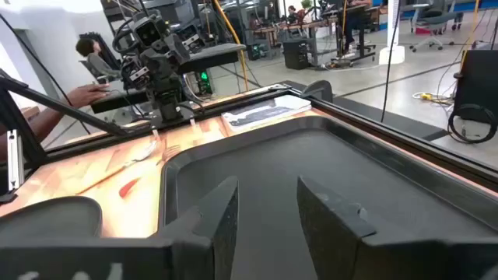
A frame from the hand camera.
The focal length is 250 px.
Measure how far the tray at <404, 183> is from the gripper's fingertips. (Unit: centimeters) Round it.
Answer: 31 cm
